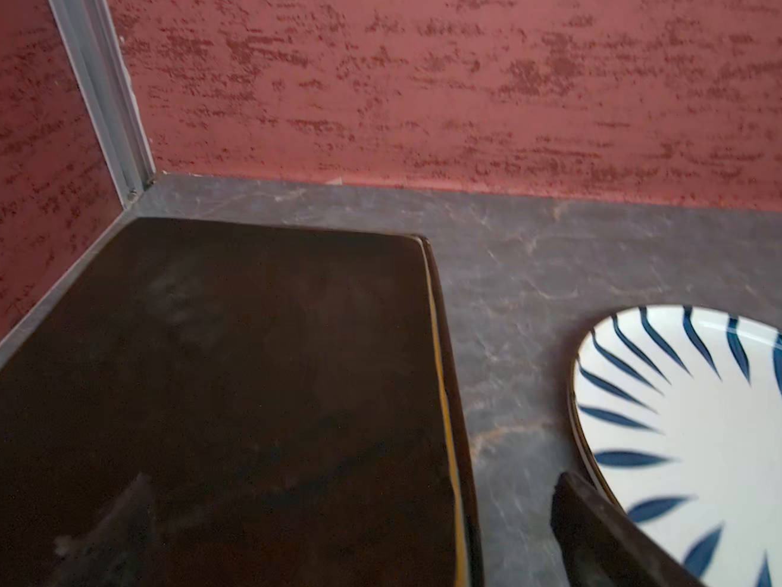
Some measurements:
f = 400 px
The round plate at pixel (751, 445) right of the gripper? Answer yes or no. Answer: yes
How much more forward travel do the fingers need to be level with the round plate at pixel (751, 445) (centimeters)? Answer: 9.1 centimeters
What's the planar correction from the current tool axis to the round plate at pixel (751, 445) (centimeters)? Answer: 21.9 centimeters to the right, 9.1 centimeters down
